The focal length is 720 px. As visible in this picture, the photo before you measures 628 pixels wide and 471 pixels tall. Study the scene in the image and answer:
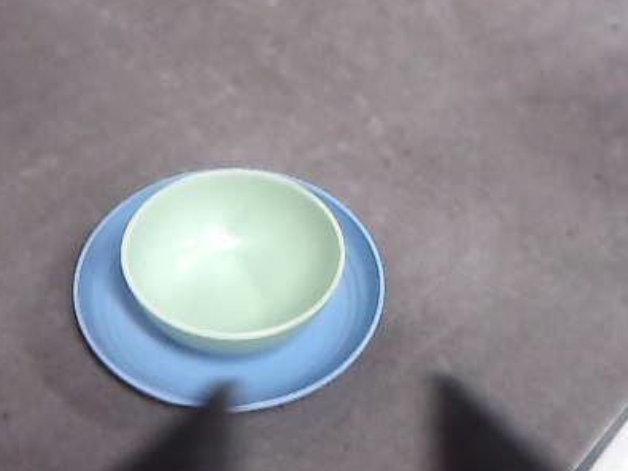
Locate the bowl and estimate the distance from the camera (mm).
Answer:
[231, 256], 514 mm

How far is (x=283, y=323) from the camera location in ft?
1.42

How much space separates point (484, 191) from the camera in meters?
0.59

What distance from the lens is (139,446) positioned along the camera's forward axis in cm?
42.2

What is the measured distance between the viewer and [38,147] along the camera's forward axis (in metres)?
0.58

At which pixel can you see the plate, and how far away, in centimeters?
(355, 319), 48.1 centimeters

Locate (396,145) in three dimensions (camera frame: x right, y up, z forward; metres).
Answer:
(0.071, 0.077, 0.617)

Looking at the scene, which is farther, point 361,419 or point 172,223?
point 172,223

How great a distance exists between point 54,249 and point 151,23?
0.29 m

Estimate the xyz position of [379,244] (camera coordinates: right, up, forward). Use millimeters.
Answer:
(49, -7, 539)

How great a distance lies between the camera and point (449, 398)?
17.95 inches

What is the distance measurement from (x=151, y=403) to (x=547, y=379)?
0.828ft

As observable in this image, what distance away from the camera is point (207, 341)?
42.8 cm

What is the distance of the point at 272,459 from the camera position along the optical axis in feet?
1.38

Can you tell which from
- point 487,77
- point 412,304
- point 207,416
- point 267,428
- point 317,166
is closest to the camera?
point 207,416

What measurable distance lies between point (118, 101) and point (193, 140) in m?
0.08

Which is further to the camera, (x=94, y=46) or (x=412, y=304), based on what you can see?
(x=94, y=46)

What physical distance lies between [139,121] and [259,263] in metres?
0.19

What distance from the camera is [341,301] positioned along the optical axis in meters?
0.49
